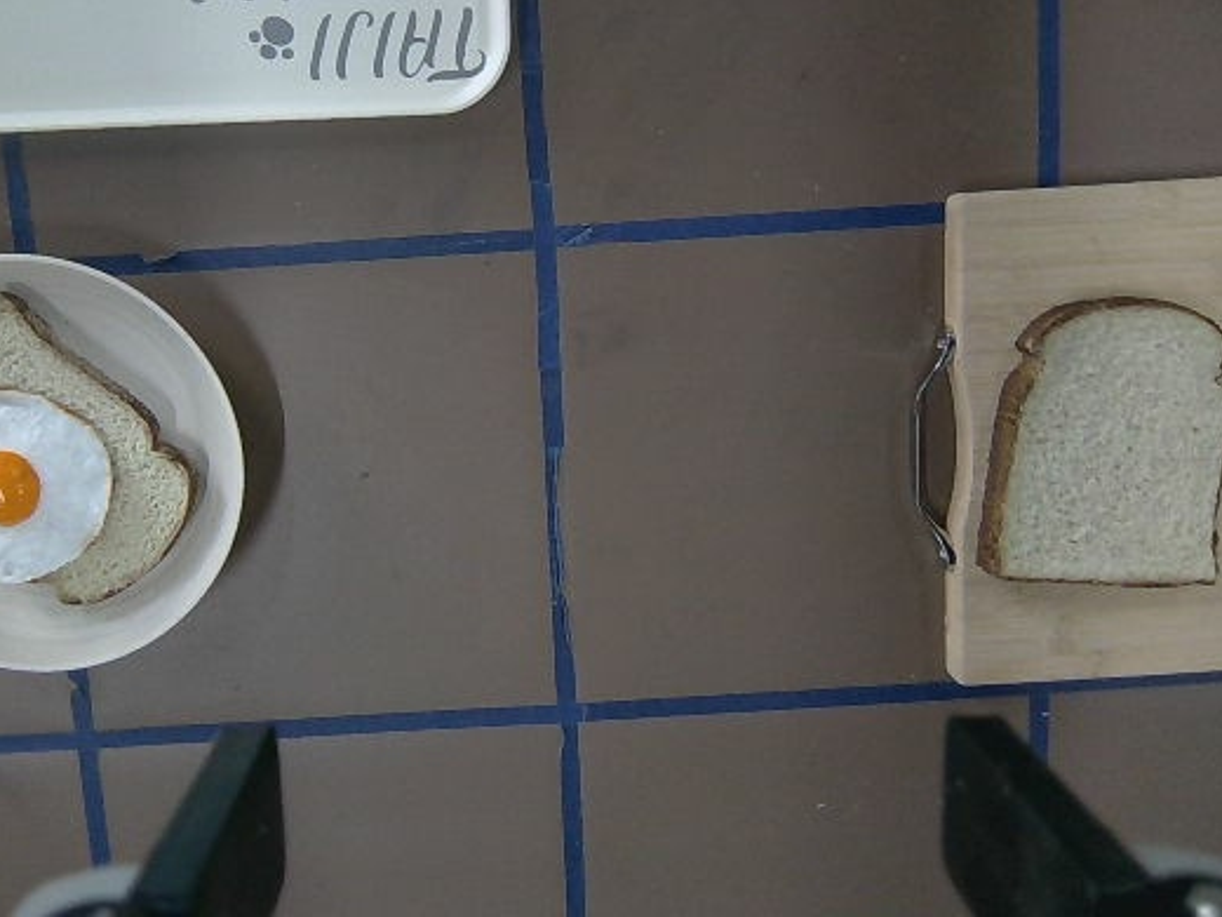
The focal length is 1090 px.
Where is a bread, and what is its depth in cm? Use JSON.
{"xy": [1117, 410], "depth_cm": 49.9}
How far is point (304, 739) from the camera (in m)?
0.550
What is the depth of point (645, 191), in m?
0.508
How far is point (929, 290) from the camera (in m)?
0.517
